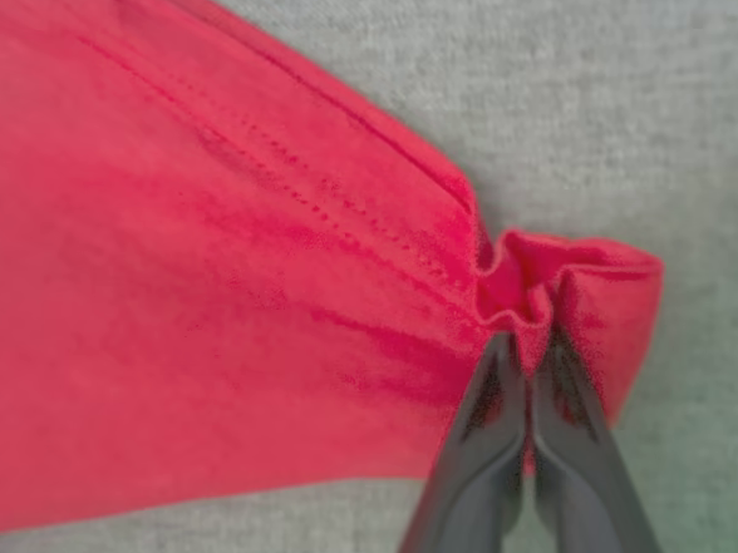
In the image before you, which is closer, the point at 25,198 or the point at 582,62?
the point at 582,62

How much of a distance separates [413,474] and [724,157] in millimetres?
72

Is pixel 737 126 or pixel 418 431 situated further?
pixel 418 431

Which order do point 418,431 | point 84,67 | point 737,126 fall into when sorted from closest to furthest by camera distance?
point 737,126 → point 418,431 → point 84,67

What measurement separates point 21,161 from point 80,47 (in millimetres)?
25

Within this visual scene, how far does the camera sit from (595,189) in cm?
9.1

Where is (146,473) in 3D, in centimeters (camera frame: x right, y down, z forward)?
(-4.0, 3.7, 12.3)

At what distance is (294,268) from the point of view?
113 mm

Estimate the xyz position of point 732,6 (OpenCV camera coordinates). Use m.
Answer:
(0.055, -0.043, 0.086)

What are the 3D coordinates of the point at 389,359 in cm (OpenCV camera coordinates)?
(0.4, 1.4, 10.7)

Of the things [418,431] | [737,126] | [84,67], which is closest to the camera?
[737,126]

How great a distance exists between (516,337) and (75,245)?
85 millimetres

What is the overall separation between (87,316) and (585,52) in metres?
0.101

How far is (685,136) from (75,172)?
0.110 m

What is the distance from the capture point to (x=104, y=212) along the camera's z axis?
12.7cm

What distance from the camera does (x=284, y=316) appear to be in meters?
0.114

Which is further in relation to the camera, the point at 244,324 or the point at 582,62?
the point at 244,324

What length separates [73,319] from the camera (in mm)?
128

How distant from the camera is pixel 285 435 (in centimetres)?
11.3

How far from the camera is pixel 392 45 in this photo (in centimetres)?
10.4

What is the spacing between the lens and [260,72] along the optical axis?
114 mm

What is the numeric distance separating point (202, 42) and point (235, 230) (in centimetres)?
3.4

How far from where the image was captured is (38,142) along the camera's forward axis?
133mm
